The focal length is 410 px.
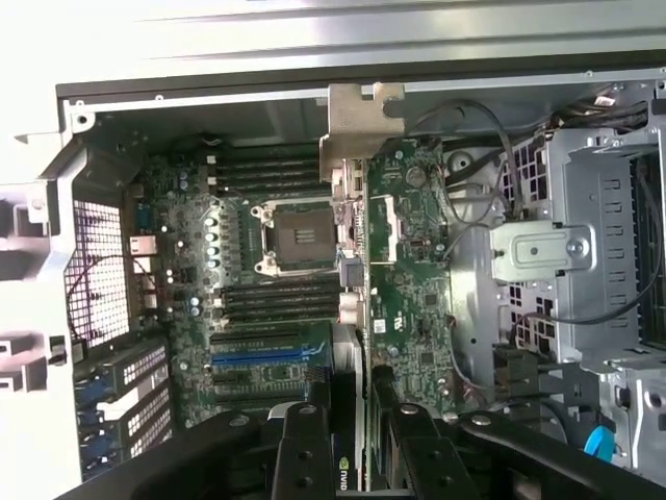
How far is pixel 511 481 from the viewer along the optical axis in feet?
0.30

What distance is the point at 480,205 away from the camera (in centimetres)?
42.6

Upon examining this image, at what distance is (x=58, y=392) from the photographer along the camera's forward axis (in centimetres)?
25.7

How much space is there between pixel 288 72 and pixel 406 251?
0.21m

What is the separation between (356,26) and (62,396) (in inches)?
16.39

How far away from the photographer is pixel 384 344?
411 mm

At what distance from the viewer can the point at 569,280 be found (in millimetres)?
336

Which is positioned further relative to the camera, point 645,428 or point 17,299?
point 17,299

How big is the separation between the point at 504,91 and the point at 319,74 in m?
0.13

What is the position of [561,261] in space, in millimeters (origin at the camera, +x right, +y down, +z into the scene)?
(188, 6, 334)

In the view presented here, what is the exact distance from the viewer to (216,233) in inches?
15.92

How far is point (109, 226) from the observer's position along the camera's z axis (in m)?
0.35

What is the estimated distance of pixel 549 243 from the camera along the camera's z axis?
33.3 centimetres

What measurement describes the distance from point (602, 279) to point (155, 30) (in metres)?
0.49

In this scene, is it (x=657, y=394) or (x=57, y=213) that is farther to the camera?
(x=657, y=394)

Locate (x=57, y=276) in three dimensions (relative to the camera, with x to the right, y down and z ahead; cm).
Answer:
(-17.3, 1.3, 25.6)

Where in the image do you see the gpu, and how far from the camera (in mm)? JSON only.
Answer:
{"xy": [410, 282], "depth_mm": 411}

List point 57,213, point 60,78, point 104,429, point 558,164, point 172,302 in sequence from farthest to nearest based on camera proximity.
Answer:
point 172,302 > point 558,164 > point 104,429 > point 57,213 > point 60,78
